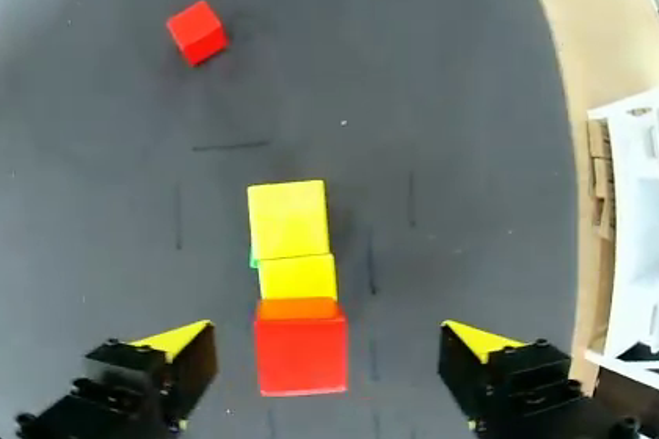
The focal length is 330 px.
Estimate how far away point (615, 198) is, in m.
1.07
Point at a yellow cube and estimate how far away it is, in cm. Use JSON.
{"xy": [289, 276], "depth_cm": 13.3}
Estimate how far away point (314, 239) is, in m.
0.14
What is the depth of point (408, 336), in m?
0.23
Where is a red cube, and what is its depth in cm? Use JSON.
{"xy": [198, 33], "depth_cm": 18.4}
